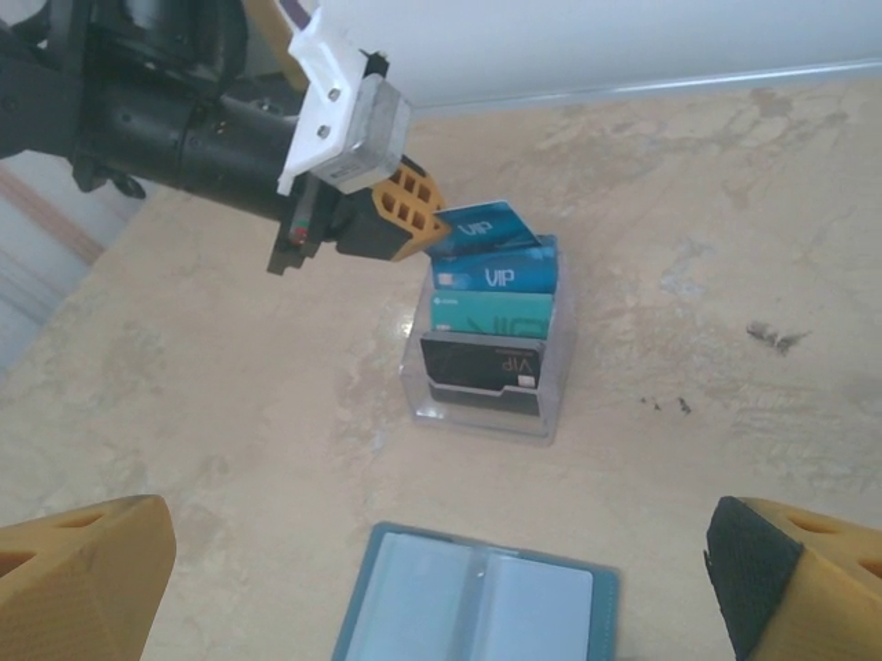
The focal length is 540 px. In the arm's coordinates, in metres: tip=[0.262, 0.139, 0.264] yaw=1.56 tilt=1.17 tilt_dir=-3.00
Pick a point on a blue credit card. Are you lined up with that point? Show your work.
Blue credit card: at (525, 269)
Where the gripper would land, going straight down: below the image
Error right in the image ≈ -0.006 m
Error up in the image ≈ 0.233 m
Image right, in the arm's axes = (cos(yaw), sin(yaw)) = (cos(1.56), sin(1.56)) = (0.011, 1.000)
Image up, in the arm's axes = (-sin(yaw), cos(yaw)) = (-1.000, 0.011)
Move = error right × image right + error up × image up = -0.006 × (0.011, 1.000) + 0.233 × (-1.000, 0.011) = (-0.233, -0.003) m
New position = tip + move = (0.262, 0.139) + (-0.233, -0.003) = (0.029, 0.136) m
Length of the move = √((-0.233)² + (-0.003)²) = 0.233 m
Lined up (within 0.02 m)? 0.233 ≥ 0.02, so no
